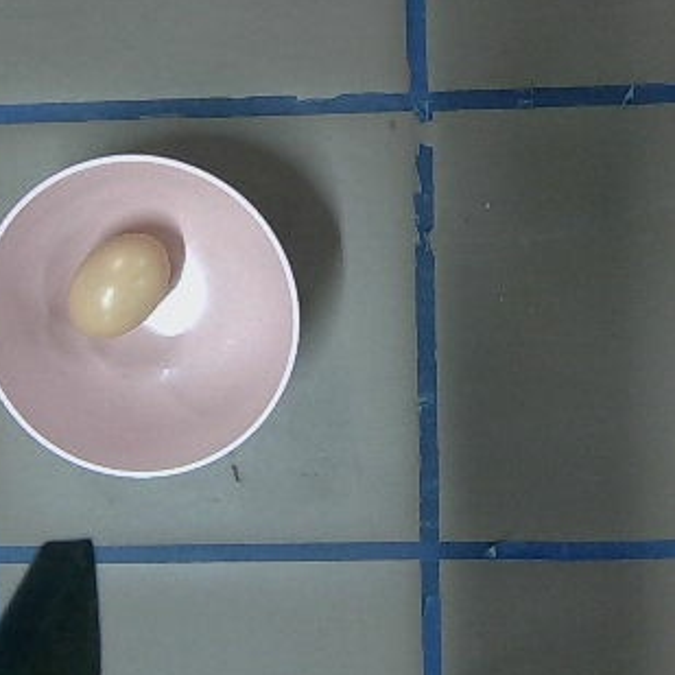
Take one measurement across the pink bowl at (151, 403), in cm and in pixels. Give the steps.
Actual span ≈ 14.8 cm
Opposite edges: (137, 156), (137, 475)
Apparent span = 475 − 156 = 319 px
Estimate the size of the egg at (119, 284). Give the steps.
Actual span ≈ 5.7 cm
Opposite edges: (77, 328), (160, 244)
Apparent span = √((160 − 77)² + (328 − 244)²) = 118 px
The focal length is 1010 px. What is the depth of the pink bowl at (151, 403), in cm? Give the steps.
Depth = focal length × actual span / apparent span = 1010 × 14.8 / 319 = 46.9 cm
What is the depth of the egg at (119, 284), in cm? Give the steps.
Depth = focal length × actual span / apparent span = 1010 × 5.7 / 118 = 48.8 cm
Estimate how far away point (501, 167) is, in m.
0.51
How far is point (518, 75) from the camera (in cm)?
50.8
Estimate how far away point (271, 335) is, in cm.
48.8
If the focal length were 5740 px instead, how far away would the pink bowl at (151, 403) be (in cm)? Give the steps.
Depth = focal length × actual span / apparent span = 5740 × 14.8 / 319 = 266.3 cm
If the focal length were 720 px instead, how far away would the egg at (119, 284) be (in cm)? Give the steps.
Depth = focal length × actual span / apparent span = 720 × 5.7 / 118 = 34.8 cm
